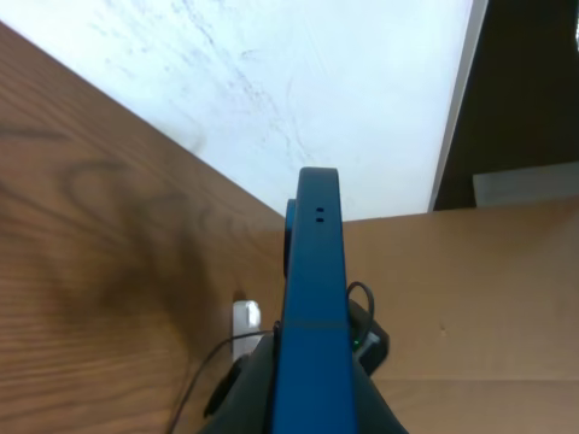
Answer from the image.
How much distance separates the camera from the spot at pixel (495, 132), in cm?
73.4
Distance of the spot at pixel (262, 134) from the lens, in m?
0.526
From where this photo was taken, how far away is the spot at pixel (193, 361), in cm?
53.0
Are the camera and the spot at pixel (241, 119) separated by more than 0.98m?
nope
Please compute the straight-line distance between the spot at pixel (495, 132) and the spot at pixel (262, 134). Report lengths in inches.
19.0
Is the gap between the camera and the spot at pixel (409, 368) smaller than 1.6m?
yep
